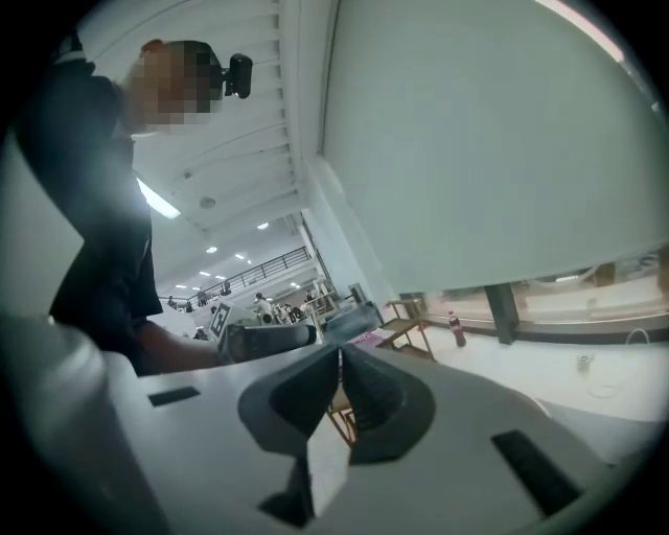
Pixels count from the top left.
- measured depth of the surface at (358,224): 1.50m
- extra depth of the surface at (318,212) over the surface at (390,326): 1.18m
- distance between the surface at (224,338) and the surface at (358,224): 1.45m
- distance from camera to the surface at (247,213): 2.38m
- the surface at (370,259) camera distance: 1.44m
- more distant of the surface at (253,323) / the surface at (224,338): The surface at (253,323)
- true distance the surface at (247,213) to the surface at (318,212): 1.32m
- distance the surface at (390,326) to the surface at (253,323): 0.86m
